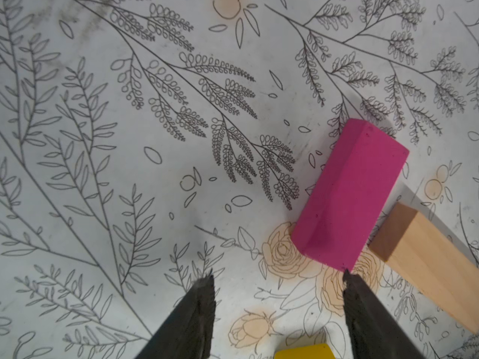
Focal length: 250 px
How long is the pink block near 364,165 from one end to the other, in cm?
6.0 cm

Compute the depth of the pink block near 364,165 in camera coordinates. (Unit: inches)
4.3 in

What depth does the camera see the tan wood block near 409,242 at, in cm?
12.5 cm

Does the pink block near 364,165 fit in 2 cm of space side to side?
No

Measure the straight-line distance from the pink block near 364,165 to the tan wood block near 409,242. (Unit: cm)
4.9 cm

